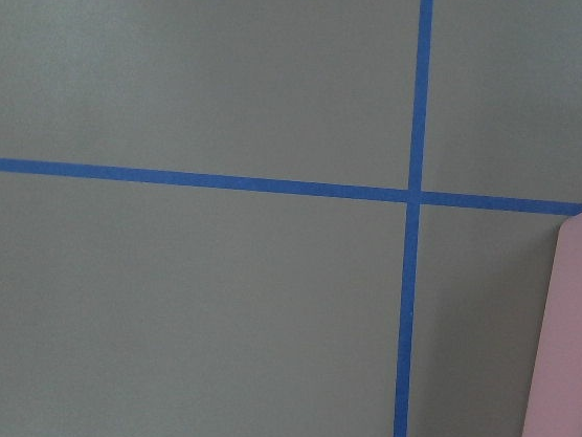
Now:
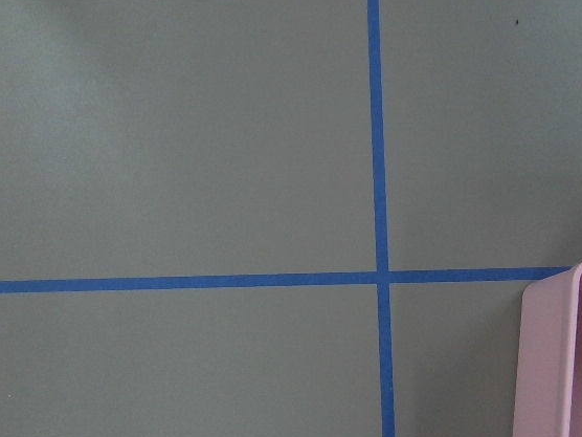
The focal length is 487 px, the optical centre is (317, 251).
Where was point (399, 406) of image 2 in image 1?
[417, 332]
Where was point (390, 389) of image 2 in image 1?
[410, 314]
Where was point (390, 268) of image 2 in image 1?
[423, 188]
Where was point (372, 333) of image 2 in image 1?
[396, 255]
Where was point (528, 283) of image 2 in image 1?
[565, 218]
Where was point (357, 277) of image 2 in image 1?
[387, 194]
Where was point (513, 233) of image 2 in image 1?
[555, 165]
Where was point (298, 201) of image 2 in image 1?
[332, 106]
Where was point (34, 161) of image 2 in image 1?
[44, 31]
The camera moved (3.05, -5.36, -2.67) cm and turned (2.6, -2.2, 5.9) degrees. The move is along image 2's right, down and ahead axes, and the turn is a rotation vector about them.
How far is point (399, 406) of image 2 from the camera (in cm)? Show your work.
Match in image 1: (417, 332)
Lens distortion: small
Corrected for the turn = (417, 332) rotated by (-2.6, 2.2, -5.9) degrees = (447, 344)
Shift in y = 344 - 406 = -62 px
Pixels from centre = 344 - 251 = 93 px
Depth = (focal length × move down - pixels from centre × move ahead) / shift = (487 × (-5.36) - 93 × (-2.67)) / (-62) = (-2610.32 - (-248.31)) / (-62) = -2362.01 / (-62) = 38.1 cm
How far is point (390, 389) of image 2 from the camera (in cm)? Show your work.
Match in image 1: (410, 314)
Lens distortion: small
Corrected for the turn = (410, 314) rotated by (-2.6, 2.2, -5.9) degrees = (437, 326)
Shift in y = 326 - 389 = -63 px
Pixels from centre = 326 - 251 = 75 px
Depth = (focal length × move down - pixels from centre × move ahead) / shift = (487 × (-5.36) - 75 × (-2.67)) / (-63) = (-2610.32 - (-200.25)) / (-63) = -2410.07 / (-63) = 38.3 cm
